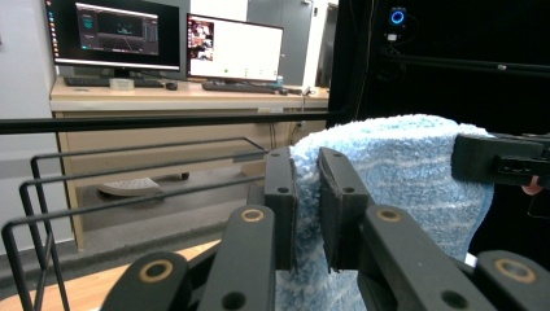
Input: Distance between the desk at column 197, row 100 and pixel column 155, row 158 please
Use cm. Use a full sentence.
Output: In the real scene, the desk at column 197, row 100 and pixel column 155, row 158 are separated by 36.3 cm, point to point.
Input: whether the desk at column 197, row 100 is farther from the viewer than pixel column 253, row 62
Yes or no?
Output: No
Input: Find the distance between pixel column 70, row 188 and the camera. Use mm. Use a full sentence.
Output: The camera sees pixel column 70, row 188 at a depth of 1220 mm.
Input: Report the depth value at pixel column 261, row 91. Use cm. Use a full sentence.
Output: Looking through the camera, pixel column 261, row 91 is about 177.7 cm away.
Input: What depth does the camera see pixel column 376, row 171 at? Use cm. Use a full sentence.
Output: The camera sees pixel column 376, row 171 at a depth of 12.7 cm.
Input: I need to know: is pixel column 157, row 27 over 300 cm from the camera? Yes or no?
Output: No
